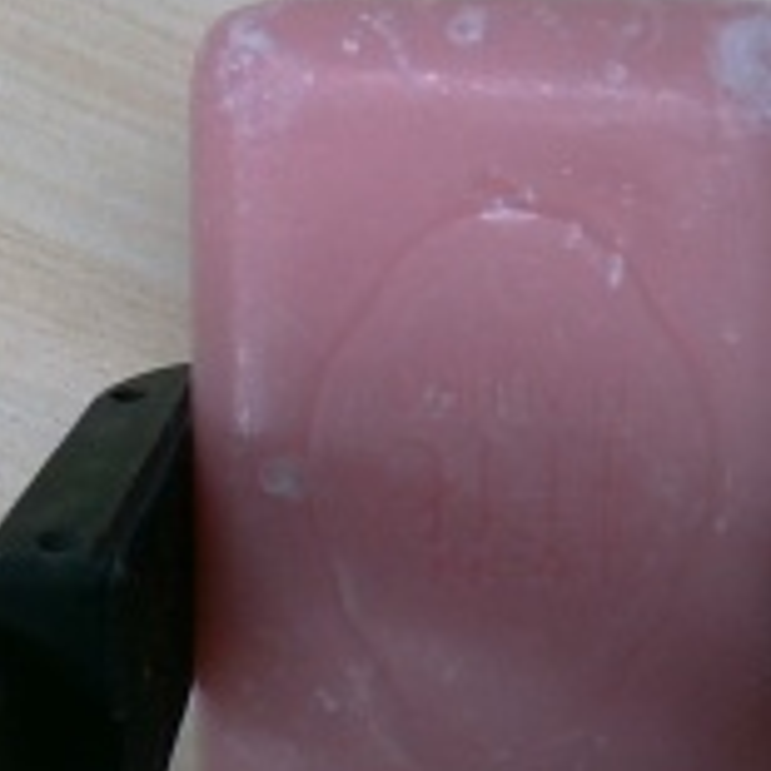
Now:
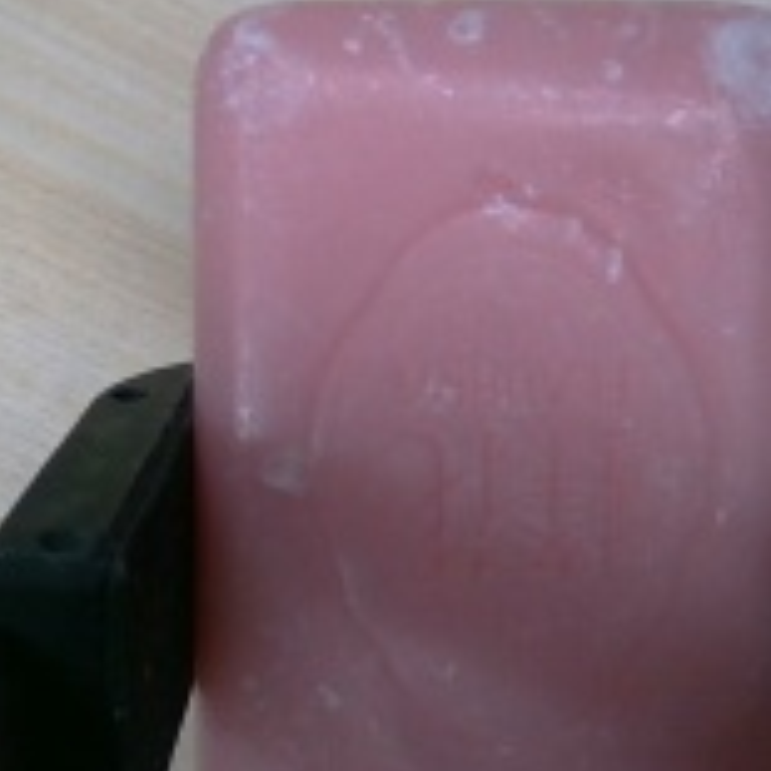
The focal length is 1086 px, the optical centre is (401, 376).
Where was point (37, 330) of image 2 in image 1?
out of view
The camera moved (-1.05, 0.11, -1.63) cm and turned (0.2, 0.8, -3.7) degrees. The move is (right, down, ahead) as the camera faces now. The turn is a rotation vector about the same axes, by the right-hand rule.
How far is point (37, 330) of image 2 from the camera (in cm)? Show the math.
Match in image 1: out of view, so can't triangulate
Depth ~ 14.9 cm
